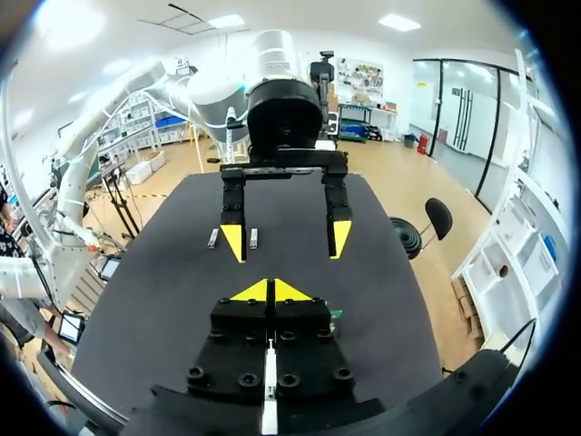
Measured from the camera, the closer of the spot at column 183, row 59 and the spot at column 159, row 121 is the spot at column 183, row 59.
Measured from the camera, the farther of the spot at column 169, row 179 and the spot at column 137, row 124 is the spot at column 137, row 124.
When the spot at column 339, row 143 and the spot at column 159, row 136 are compared by camera distance, the farther is the spot at column 159, row 136.
